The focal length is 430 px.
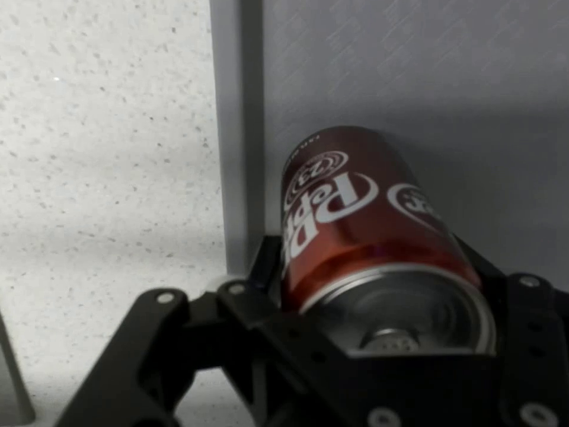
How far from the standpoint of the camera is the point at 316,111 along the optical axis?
7.88 inches

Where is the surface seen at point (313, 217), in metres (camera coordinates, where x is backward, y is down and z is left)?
(-0.142, 0.001, -0.010)

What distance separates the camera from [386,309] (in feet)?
0.405

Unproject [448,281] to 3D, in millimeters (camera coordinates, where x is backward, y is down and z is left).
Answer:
(-119, 19, -45)

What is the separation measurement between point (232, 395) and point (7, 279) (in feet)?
0.522

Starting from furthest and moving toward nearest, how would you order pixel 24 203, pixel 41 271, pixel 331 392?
pixel 41 271 → pixel 24 203 → pixel 331 392

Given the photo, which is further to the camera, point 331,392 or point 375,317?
point 375,317

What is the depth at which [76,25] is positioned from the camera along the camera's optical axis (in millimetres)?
181

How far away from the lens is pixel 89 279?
246 millimetres

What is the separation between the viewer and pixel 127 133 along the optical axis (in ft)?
0.672

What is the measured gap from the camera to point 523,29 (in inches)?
7.33

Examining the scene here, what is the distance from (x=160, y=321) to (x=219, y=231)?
0.129 m

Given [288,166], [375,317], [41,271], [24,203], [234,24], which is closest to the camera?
[375,317]

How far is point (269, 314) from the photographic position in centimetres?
10.7

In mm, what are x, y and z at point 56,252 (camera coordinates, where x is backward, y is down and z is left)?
(-236, 21, 126)

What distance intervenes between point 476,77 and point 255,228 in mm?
126

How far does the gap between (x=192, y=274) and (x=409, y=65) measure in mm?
158

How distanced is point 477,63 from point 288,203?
10.7 centimetres

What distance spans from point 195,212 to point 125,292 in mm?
70

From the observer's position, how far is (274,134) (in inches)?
8.06

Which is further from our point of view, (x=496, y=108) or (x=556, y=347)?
(x=496, y=108)

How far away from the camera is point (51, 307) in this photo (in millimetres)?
255

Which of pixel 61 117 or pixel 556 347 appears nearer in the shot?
pixel 556 347
